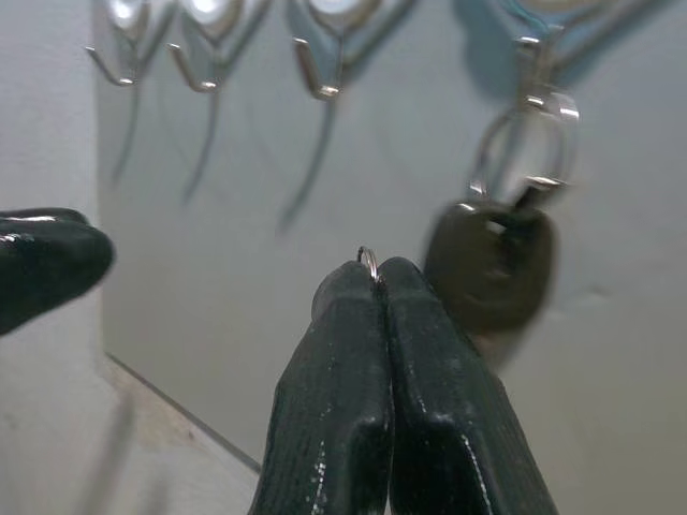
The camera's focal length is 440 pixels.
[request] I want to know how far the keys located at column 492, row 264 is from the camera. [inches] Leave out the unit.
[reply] 4.0
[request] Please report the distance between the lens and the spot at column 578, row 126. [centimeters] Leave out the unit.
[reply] 9.2
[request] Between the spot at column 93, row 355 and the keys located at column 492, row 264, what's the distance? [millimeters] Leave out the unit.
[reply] 255
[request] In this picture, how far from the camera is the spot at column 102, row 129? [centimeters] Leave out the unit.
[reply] 21.6
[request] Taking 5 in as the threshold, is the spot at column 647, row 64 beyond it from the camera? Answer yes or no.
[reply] No.
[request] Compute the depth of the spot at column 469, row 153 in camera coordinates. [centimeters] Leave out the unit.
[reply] 10.8
